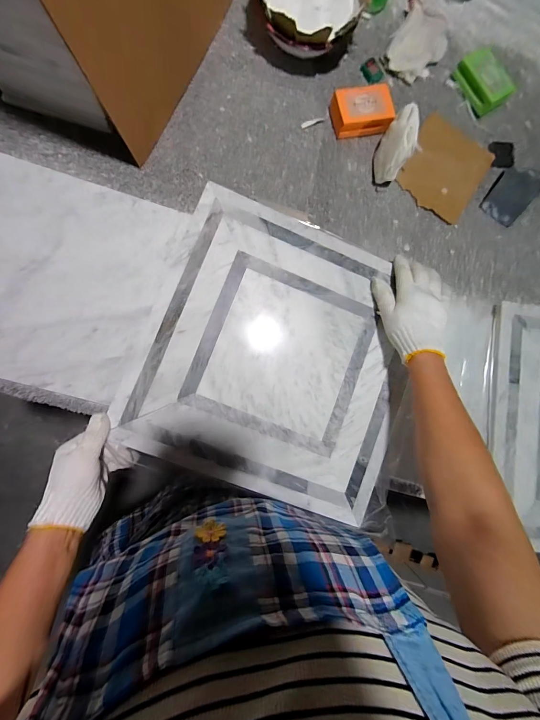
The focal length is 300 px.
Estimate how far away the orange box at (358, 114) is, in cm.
49.4
